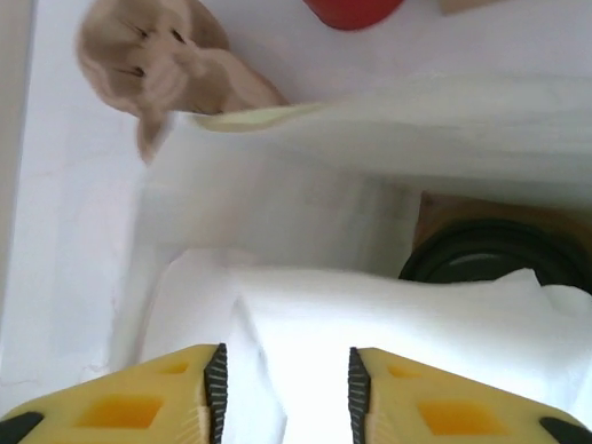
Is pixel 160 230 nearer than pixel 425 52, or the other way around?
pixel 160 230

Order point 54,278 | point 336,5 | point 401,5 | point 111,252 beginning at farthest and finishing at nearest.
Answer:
point 54,278 → point 111,252 → point 401,5 → point 336,5

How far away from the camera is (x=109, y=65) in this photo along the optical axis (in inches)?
14.35

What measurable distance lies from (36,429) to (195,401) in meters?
0.022

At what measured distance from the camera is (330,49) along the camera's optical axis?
0.371 m

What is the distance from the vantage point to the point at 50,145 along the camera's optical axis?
0.535m

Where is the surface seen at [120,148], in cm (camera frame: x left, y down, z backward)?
(19.0, -8.0, -47.9)

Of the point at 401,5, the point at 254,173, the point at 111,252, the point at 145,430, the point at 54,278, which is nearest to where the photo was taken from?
the point at 145,430

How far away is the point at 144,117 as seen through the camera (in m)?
0.336

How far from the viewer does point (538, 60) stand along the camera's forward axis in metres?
0.301

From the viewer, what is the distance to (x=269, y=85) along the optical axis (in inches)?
12.08

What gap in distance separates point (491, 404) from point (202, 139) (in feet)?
0.259

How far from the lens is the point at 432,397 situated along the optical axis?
73mm

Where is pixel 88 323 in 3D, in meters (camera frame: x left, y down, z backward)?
(0.229, 0.112, -0.491)

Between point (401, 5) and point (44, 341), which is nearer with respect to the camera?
point (401, 5)

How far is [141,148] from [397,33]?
0.708 ft

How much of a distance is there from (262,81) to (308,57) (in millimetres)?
97

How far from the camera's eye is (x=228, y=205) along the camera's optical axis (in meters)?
0.125

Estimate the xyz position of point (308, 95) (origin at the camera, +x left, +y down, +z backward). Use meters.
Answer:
(-0.010, -0.107, -0.378)

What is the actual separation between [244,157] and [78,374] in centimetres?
47.5

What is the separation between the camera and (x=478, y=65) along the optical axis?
319mm

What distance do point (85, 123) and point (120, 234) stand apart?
144mm

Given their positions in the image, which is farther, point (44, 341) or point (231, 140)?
point (44, 341)
